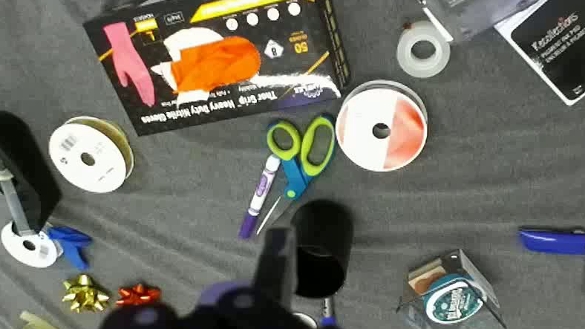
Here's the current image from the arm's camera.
(1) Depth of point column 427, row 151 from the viewer?
[A] 115.2 centimetres
[B] 62.4 centimetres
Solution: [B]
(2) Need depth of the black mug located at column 323, row 238 from the camera.
[A] 62.2 centimetres
[B] 102.9 centimetres
[C] 37.7 centimetres
[D] 170.1 centimetres
Solution: [A]
(3) I want to know how far the counter located at column 499, row 160 is from the camera.
[A] 61.1 centimetres
[B] 36.2 centimetres
[C] 21.5 centimetres
Solution: [A]
(4) How far away from the viewer does the teal-labelled roll located at column 455, row 302 sit?
[A] 46.1 centimetres
[B] 32.0 centimetres
[C] 95.9 centimetres
[D] 66.5 centimetres
Solution: [D]
(5) Range to the ribbon spool located at column 381, row 111?
[A] 118.3 centimetres
[B] 59.0 centimetres
[C] 237.4 centimetres
Solution: [B]
(6) So how far away from us is the tape roll located at column 422, row 67 in this picture?
[A] 32.2 centimetres
[B] 56.8 centimetres
[C] 10.3 centimetres
[D] 18.2 centimetres
Solution: [B]
(7) Which is nearer to us in this shot, point column 8, row 318 or point column 315, row 186?
[A] point column 315, row 186
[B] point column 8, row 318
Solution: [A]
(8) Compare point column 289, row 99 with point column 448, row 242: which one is closer to the camera?
[A] point column 448, row 242
[B] point column 289, row 99
Solution: [B]
